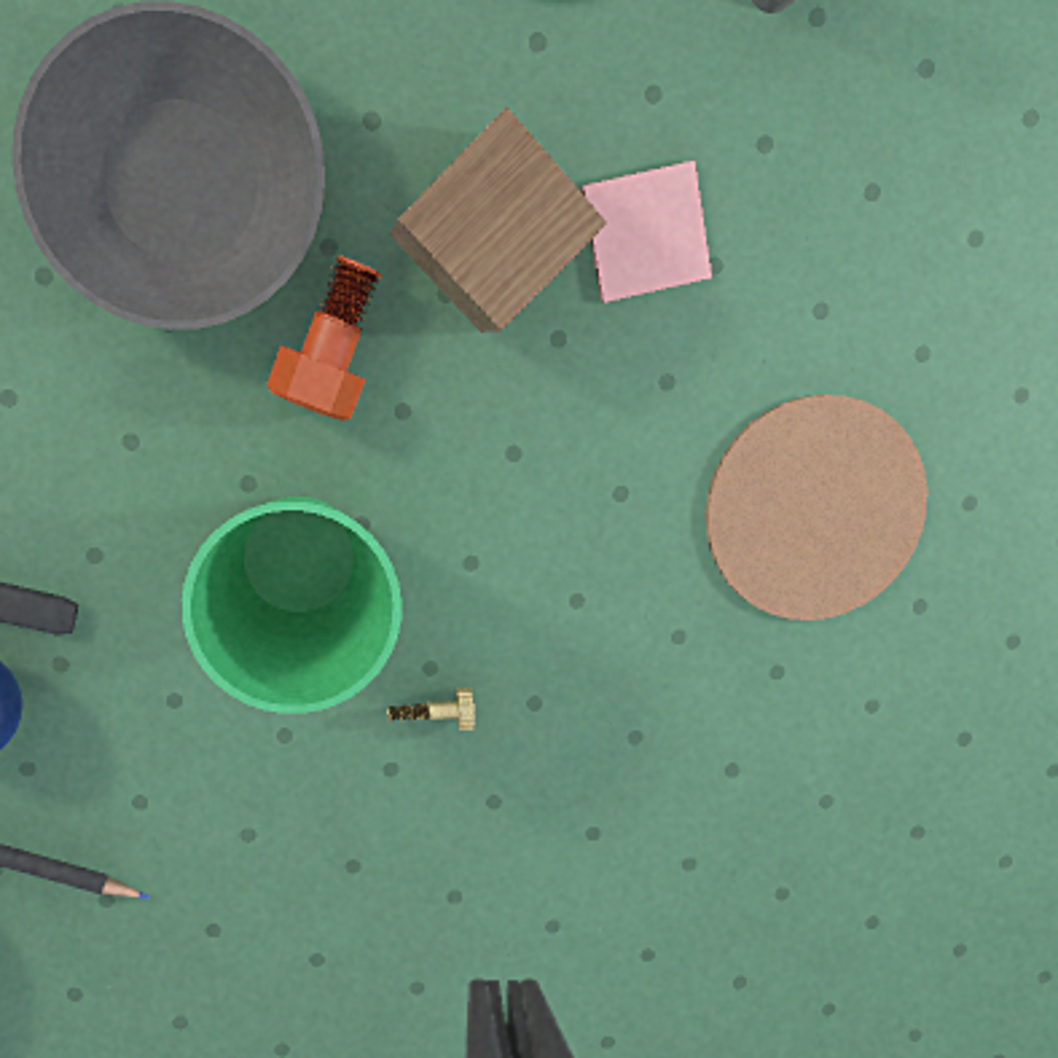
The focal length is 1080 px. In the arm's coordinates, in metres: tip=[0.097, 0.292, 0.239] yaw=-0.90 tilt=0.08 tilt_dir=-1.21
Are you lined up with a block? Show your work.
Block: at (498, 224)
Where the gripper would land: (390, 593)
Offset right in the image ~ 0.040 m
Offset up in the image ~ 0.128 m
Image right, in the arm's axes = (cos(yaw), sin(yaw)) = (cos(-0.90), sin(-0.90)) = (0.622, -0.783)
Image up, in the arm's axes = (-sin(yaw), cos(yaw)) = (0.783, 0.622)
Move = offset right * image right + offset up * image up = 0.040 * (0.622, -0.783) + 0.128 * (0.783, 0.622) = (0.125, 0.048) m
Target = tip + move = (0.097, 0.292) + (0.125, 0.048) = (0.222, 0.340) m
Distance to move = sqrt(0.125**2 + 0.048**2) = 0.134 m
Lined up (within 0.02 m)? 0.134 >= 0.02, so no
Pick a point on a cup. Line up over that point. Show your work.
Cup: at (291, 605)
Where the gripper would land: (390, 593)
Offset right in the image ~ -0.038 m
Offset up in the image ~ -0.025 m
Image right, in the arm's axes = (cos(yaw), sin(yaw)) = (cos(-0.90), sin(-0.90)) = (0.622, -0.783)
Image up, in the arm's axes = (-sin(yaw), cos(yaw)) = (0.783, 0.622)
Move = offset right * image right + offset up * image up = -0.038 * (0.622, -0.783) + (-0.025) * (0.783, 0.622) = (-0.043, 0.014) m
Target = tip + move = (0.097, 0.292) + (-0.043, 0.014) = (0.054, 0.306) m
Distance to move = sqrt((-0.043)**2 + 0.014**2) = 0.045 m
Lined up already (within 0.02 m)? 0.045 >= 0.02, so no
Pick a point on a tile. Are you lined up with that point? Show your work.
Tile: at (648, 232)
Where the gripper would land: (390, 593)
Offset right in the image ~ 0.111 m
Offset up in the image ~ 0.132 m
Image right, in the arm's axes = (cos(yaw), sin(yaw)) = (cos(-0.90), sin(-0.90)) = (0.622, -0.783)
Image up, in the arm's axes = (-sin(yaw), cos(yaw)) = (0.783, 0.622)
Move = offset right * image right + offset up * image up = 0.111 * (0.622, -0.783) + 0.132 * (0.783, 0.622) = (0.172, -0.005) m
Target = tip + move = (0.097, 0.292) + (0.172, -0.005) = (0.269, 0.287) m
Distance to move = sqrt(0.172**2 + (-0.005)**2) = 0.172 m
Lined up (within 0.02 m)? 0.172 >= 0.02, so no
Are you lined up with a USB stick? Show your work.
USB stick: at (14, 605)
Where the gripper would land: (390, 593)
Offset right in the image ~ -0.152 m
Offset up in the image ~ -0.023 m
Image right, in the arm's axes = (cos(yaw), sin(yaw)) = (cos(-0.90), sin(-0.90)) = (0.622, -0.783)
Image up, in the arm's axes = (-sin(yaw), cos(yaw)) = (0.783, 0.622)
Move = offset right * image right + offset up * image up = -0.152 * (0.622, -0.783) + (-0.023) * (0.783, 0.622) = (-0.113, 0.105) m
Target = tip + move = (0.097, 0.292) + (-0.113, 0.105) = (-0.016, 0.397) m
Distance to move = sqrt((-0.113)**2 + 0.105**2) = 0.154 m
Lined up (within 0.02 m)? 0.154 >= 0.02, so no
